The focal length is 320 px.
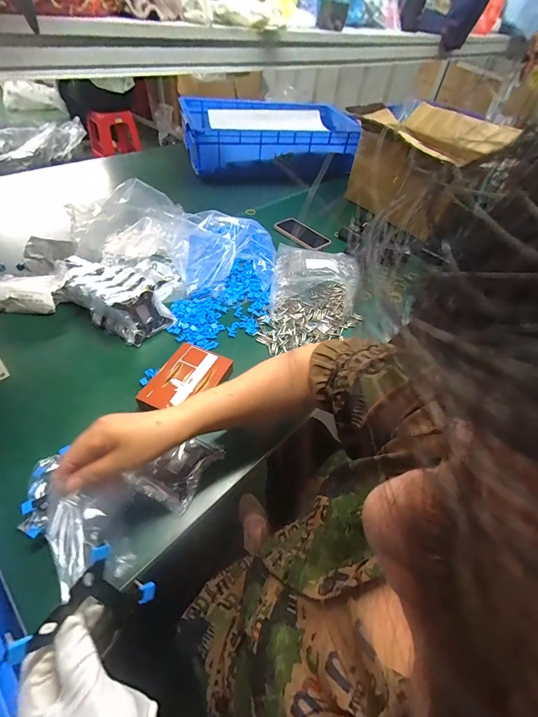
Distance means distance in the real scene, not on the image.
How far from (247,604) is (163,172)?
131.5 cm

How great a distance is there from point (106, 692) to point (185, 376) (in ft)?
1.22

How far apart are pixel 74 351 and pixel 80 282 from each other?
13.1 centimetres

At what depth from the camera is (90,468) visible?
0.34 metres

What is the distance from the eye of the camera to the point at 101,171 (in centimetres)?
115.9

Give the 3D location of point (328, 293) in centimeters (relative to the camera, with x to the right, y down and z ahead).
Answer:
(14.1, -15.4, 75.8)

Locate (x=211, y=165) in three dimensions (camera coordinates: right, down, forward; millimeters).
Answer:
(-208, -699, 1163)

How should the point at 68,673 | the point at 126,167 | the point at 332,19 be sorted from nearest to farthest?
the point at 68,673, the point at 332,19, the point at 126,167

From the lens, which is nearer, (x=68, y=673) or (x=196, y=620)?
(x=68, y=673)

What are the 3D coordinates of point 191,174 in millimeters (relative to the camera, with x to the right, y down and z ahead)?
(-289, -686, 1195)

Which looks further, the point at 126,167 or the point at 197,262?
the point at 126,167

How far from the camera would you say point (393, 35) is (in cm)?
88.5

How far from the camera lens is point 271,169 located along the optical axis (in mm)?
1195

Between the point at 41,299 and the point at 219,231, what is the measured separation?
444 millimetres

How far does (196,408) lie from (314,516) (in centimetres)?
18.5

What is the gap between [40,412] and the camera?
494 millimetres

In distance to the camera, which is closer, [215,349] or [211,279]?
[215,349]

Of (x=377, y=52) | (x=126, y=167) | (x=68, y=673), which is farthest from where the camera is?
(x=126, y=167)

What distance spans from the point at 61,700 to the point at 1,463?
313 mm

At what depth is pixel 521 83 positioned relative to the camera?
1.50 meters

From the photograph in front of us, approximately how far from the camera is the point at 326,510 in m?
0.34

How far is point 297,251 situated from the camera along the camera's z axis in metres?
0.86

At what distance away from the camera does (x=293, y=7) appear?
654 millimetres
